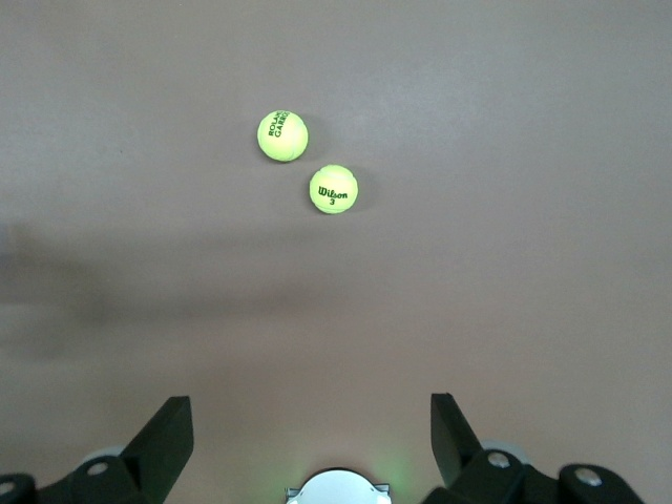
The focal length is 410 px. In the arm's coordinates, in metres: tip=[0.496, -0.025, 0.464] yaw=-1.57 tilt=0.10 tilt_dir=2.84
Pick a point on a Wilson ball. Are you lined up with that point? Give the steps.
Wilson ball: at (334, 189)
Going straight down, the gripper lands at: (337, 229)
Error right in the image ≈ -0.002 m
Error up in the image ≈ 0.063 m
Image right, in the arm's axes = (cos(yaw), sin(yaw)) = (cos(-1.57), sin(-1.57)) = (0.001, -1.000)
Image up, in the arm's axes = (-sin(yaw), cos(yaw)) = (1.000, 0.001)
Move = error right * image right + error up * image up = -0.002 * (0.001, -1.000) + 0.063 * (1.000, 0.001) = (0.063, 0.002) m
Goal = tip + move = (0.496, -0.025) + (0.063, 0.002) = (0.559, -0.023) m
Distance to move = sqrt(0.063^2 + 0.002^2) = 0.063 m
Lined up (within 0.02 m)? 0.063 >= 0.02, so no
